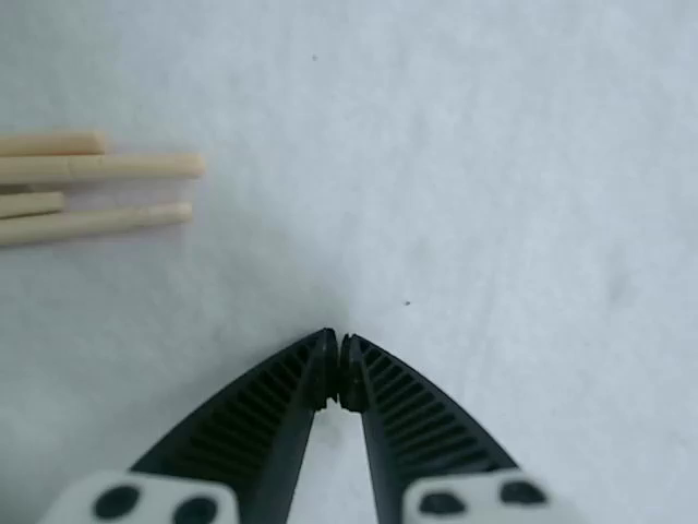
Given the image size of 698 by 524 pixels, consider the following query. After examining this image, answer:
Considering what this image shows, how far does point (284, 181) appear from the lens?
0.136 meters

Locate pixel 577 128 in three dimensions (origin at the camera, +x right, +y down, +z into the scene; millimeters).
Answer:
(69, -42, 157)

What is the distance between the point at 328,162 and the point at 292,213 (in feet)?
0.058

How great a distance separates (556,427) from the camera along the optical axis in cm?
16.8

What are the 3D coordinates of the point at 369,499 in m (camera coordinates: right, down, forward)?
(0.003, 0.074, 0.153)

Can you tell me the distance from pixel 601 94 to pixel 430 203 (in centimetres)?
6.6

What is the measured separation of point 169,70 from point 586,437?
0.174m

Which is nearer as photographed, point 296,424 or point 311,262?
point 296,424

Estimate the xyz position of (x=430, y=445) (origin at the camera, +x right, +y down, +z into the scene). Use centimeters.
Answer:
(1.3, 3.3, 8.8)

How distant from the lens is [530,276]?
0.159 meters

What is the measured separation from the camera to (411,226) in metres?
0.147

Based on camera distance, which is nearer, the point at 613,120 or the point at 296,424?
the point at 296,424

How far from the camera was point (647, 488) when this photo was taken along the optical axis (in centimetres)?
18.0

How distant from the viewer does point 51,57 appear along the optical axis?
119 mm

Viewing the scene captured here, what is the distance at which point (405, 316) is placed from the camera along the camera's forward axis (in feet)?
0.493

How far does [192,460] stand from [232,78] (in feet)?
0.307

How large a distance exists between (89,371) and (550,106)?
15.4 centimetres

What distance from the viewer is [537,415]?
0.541ft

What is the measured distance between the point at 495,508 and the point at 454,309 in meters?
0.083

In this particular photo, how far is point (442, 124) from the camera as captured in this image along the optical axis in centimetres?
14.6
